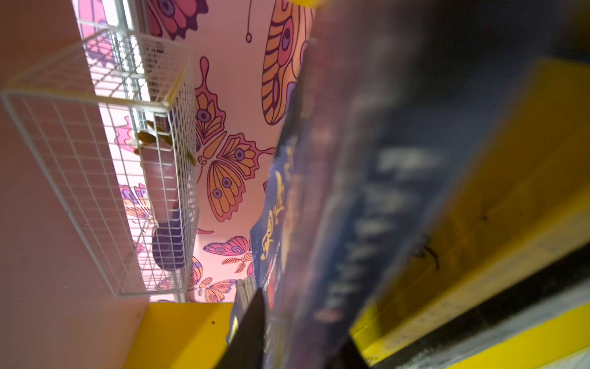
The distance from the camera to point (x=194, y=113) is 32.1 cm.
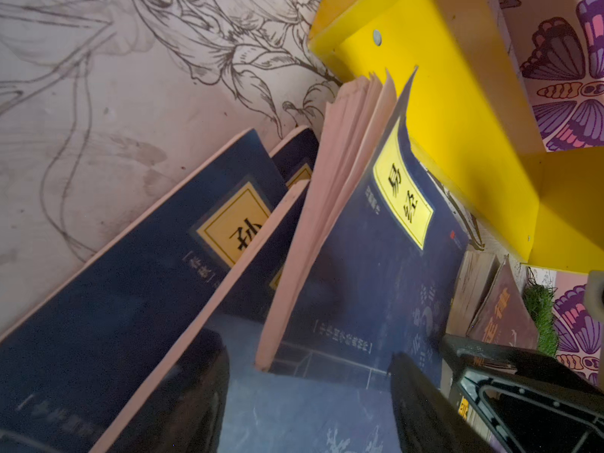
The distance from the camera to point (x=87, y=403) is 9.1 cm.
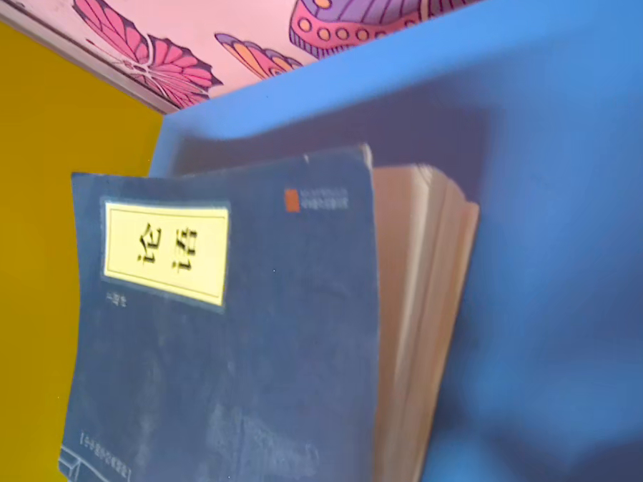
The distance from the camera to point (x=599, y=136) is 11.3 cm.
